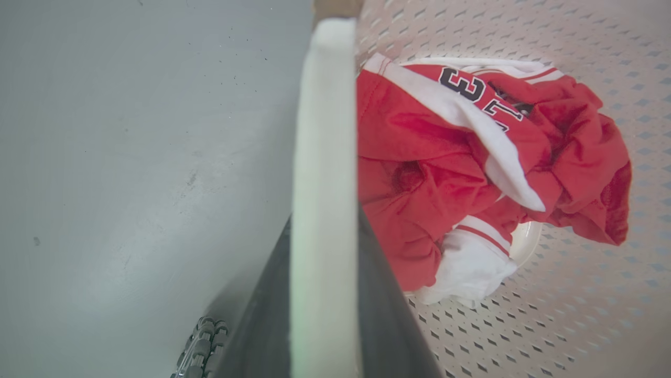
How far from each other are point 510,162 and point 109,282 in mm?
565

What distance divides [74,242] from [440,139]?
0.542 meters

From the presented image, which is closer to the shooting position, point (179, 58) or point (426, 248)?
point (426, 248)

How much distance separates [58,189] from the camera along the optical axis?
371mm

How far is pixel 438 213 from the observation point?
6.71 inches

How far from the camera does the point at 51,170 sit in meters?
0.365

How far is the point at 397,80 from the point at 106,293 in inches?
21.16

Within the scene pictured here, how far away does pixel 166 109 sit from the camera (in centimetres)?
38.7

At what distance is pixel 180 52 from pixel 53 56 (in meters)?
0.179

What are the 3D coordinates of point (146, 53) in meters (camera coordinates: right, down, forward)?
(-0.282, -0.191, 0.372)

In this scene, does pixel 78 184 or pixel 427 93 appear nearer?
pixel 427 93

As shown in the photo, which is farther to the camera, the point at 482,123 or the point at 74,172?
the point at 74,172

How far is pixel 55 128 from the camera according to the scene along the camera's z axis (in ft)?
1.177

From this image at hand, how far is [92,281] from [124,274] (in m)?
0.053

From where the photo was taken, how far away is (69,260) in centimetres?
38.8

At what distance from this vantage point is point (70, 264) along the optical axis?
0.389 metres

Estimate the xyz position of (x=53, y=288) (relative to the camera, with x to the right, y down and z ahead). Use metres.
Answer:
(-0.458, 0.174, 0.389)

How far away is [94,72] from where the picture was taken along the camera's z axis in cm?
36.0

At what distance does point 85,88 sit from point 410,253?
49.6 centimetres

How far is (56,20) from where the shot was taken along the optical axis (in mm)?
338

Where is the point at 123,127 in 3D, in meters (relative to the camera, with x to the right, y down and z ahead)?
(-0.321, -0.083, 0.380)
